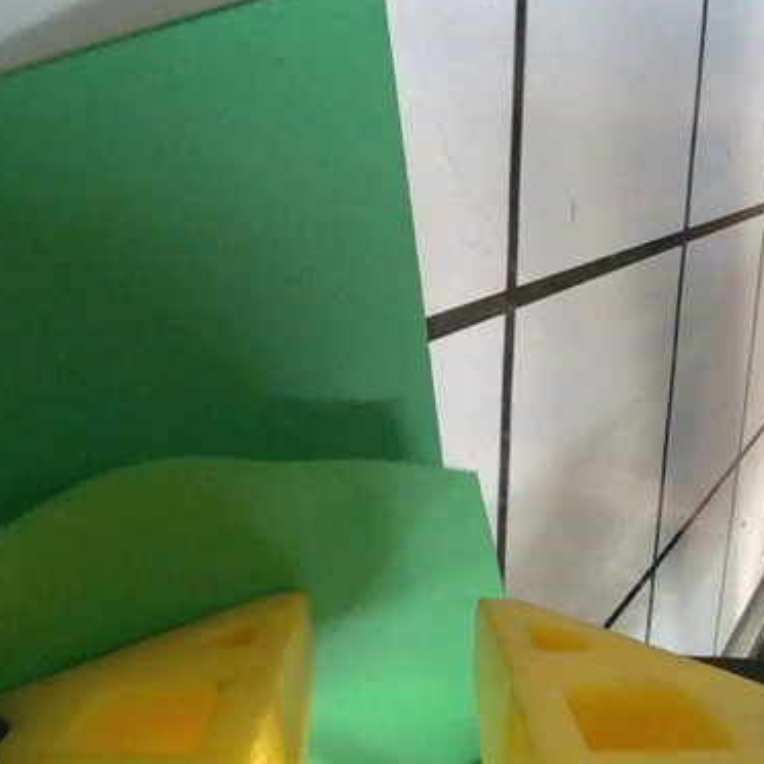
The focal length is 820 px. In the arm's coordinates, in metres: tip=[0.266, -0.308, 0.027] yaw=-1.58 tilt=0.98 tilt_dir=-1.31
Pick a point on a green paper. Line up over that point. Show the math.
Green paper: at (15, 286)
Spot straight below the gripper: (352, 622)
Gap right in the picture ≈ -0.032 m
Gap up in the picture ≈ 0.045 m
Picture right, in the arm's axes = (cos(yaw), sin(yaw)) = (cos(-1.58), sin(-1.58)) = (-0.009, -1.000)
Picture up, in the arm's axes = (-sin(yaw), cos(yaw)) = (1.000, -0.009)
Move = gap right * picture right + gap up * picture up = -0.032 * (-0.009, -1.000) + 0.045 * (1.000, -0.009) = (0.045, 0.032) m
Goal = tip + move = (0.266, -0.308) + (0.045, 0.032) = (0.311, -0.276) m
Distance to move = sqrt(0.045^2 + 0.032^2) = 0.055 m
Already lined up (within 0.02 m)? 0.055 >= 0.02, so no
